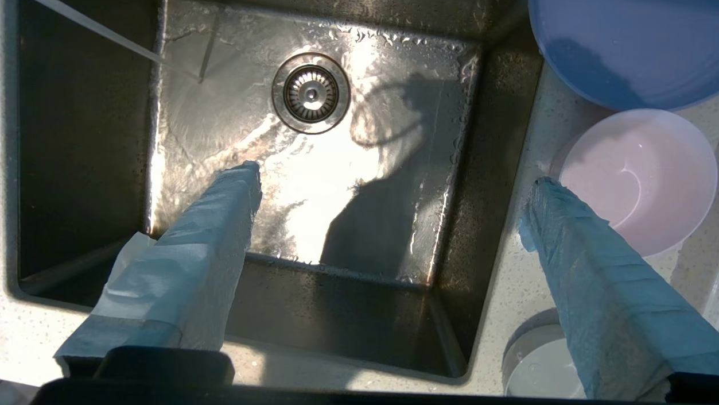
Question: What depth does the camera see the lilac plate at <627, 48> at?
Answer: 12.4 inches.

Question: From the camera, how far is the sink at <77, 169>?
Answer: 17.9 inches.

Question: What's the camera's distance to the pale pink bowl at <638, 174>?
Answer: 12.9 inches.

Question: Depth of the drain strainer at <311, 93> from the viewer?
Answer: 22.0 inches.

